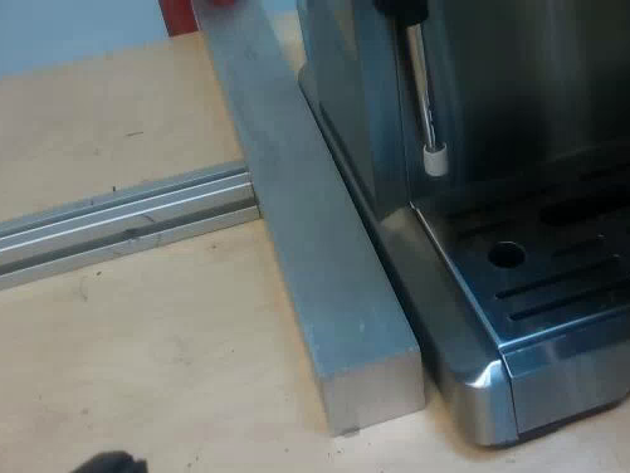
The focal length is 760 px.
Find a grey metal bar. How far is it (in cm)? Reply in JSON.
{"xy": [359, 339], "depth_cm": 37.0}
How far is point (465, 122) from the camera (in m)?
0.399
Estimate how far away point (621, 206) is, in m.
0.408
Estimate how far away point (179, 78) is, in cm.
65.1
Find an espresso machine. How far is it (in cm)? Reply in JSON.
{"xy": [557, 169], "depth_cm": 43.2}
